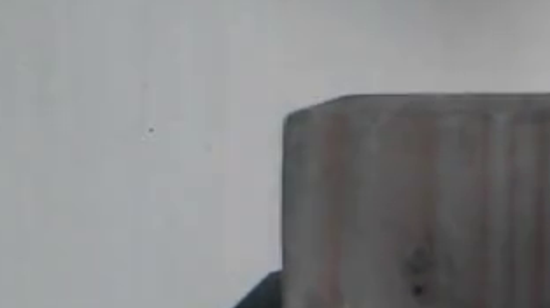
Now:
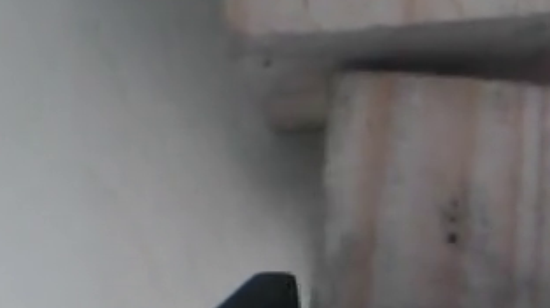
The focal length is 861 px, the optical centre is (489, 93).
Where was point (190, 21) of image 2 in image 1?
out of view
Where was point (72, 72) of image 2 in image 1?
out of view
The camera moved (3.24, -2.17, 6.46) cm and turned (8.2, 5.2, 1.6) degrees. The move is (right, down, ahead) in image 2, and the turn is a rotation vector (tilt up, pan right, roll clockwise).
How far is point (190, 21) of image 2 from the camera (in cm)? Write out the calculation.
Match in image 1: out of view, so can't triangulate
Estimated depth ≈ 15.4 cm
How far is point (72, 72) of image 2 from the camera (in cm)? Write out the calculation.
Match in image 1: out of view, so can't triangulate
Estimated depth ≈ 14.8 cm
